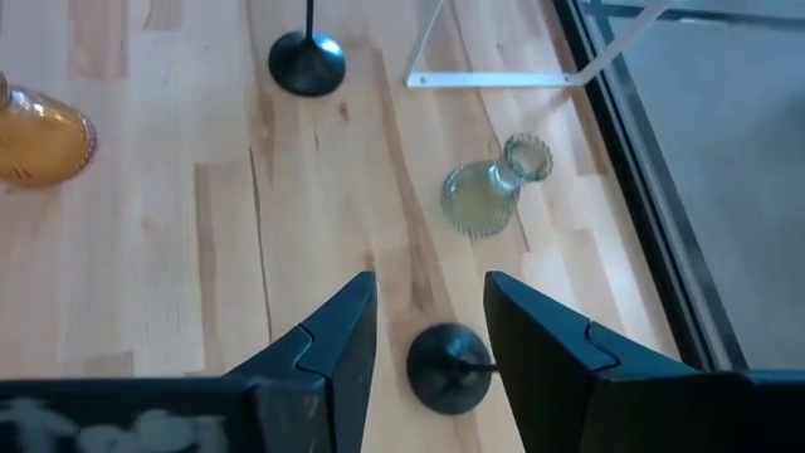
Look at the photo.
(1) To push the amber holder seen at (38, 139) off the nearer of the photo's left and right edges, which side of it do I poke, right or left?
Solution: right
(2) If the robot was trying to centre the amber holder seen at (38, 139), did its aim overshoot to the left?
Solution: no
